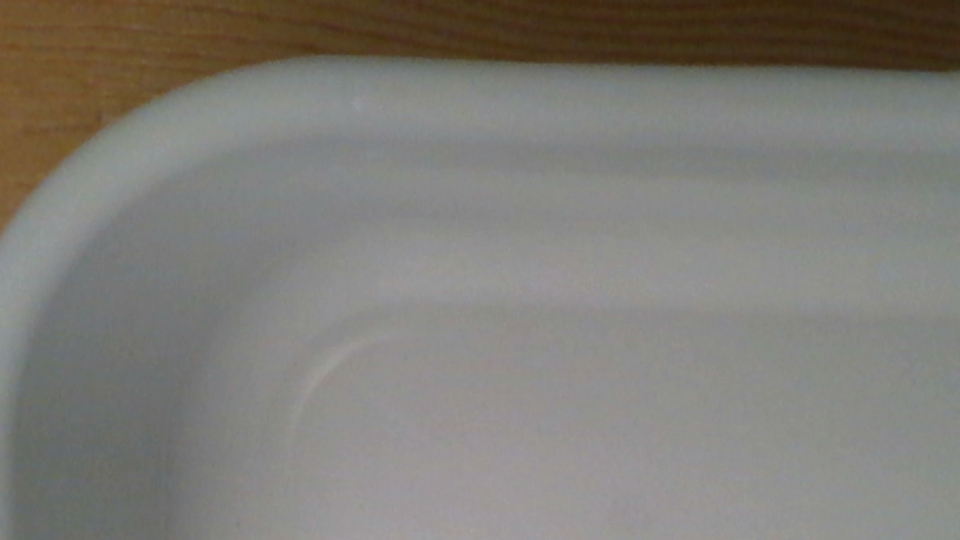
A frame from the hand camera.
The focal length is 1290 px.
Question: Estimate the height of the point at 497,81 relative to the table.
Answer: It's 12.9 centimetres up.

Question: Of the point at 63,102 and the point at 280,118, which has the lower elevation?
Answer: The point at 63,102 is lower.

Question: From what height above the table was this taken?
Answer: The camera is at 41.7 centimetres.

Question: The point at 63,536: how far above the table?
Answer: It's 8.6 centimetres up.

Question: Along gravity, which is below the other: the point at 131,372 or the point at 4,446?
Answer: The point at 131,372 is lower.

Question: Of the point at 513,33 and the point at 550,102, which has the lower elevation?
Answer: The point at 513,33 is lower.

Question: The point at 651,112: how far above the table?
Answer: It's 13.1 centimetres up.

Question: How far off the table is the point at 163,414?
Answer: Its height is 2.3 centimetres.

